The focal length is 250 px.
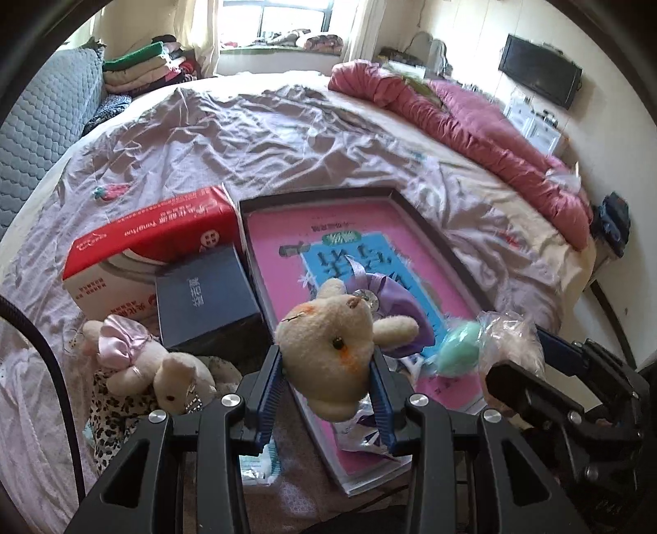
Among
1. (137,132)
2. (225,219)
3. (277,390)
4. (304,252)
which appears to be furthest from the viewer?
(137,132)

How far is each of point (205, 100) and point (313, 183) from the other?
1.735 feet

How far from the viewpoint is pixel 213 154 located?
1.279ft

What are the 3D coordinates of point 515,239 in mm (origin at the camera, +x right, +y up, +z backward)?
(357, 91, -373)

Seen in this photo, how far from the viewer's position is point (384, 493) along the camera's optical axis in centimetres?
15.8

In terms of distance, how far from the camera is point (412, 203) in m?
0.320

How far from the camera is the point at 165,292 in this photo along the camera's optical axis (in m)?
0.163

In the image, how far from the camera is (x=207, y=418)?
0.219 ft

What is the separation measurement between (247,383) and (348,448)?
0.109m

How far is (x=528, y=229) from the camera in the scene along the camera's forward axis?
437 mm

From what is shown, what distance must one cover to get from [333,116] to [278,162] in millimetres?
316

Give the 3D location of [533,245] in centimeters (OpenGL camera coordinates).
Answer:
(44.4, 9.1, -39.9)

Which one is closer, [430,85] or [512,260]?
[512,260]

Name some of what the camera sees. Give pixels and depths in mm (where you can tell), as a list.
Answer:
- tray (448,242)
- rumpled lilac sheet (246,136): 459 mm
- pink book (283,242): 274 mm
- red carton (144,242): 160 mm
- cream plush bear (333,353): 104 mm
- white plush rabbit (152,370): 117 mm

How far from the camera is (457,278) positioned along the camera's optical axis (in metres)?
0.276

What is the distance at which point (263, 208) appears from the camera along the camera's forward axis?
11.30 inches

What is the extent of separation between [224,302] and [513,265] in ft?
1.374
